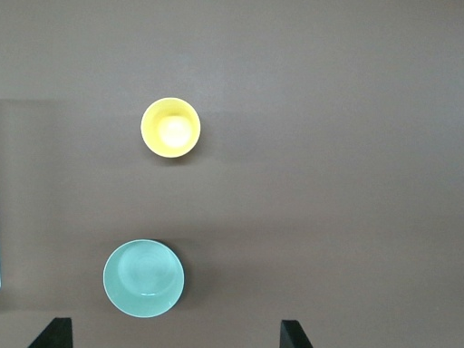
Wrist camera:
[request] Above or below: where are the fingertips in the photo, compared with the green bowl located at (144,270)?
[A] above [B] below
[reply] [B]
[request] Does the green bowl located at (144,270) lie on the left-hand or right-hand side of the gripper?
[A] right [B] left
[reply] [B]
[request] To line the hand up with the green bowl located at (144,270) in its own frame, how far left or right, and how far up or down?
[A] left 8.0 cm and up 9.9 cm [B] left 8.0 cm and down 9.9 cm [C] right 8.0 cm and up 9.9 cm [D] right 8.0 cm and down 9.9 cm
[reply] [B]
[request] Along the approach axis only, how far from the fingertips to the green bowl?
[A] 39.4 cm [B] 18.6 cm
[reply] [A]
